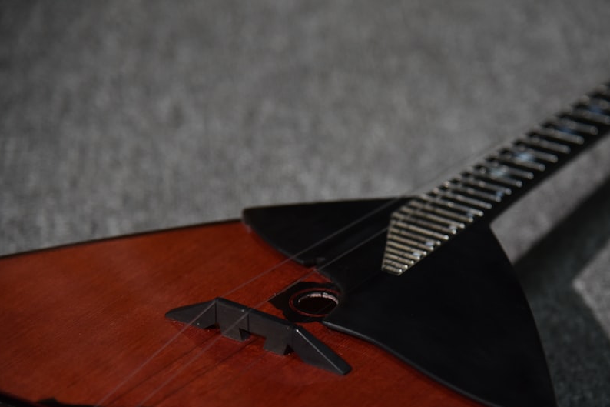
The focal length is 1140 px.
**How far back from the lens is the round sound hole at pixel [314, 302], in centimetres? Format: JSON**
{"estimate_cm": 63.9}

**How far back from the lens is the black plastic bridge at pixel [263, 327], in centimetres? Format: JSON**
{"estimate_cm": 58.7}

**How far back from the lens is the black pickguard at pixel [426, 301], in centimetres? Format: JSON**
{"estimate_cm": 61.5}

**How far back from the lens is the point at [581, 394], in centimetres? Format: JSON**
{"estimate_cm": 69.8}

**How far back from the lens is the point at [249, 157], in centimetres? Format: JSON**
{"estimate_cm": 92.5}

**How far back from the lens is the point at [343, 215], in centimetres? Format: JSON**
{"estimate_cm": 69.9}

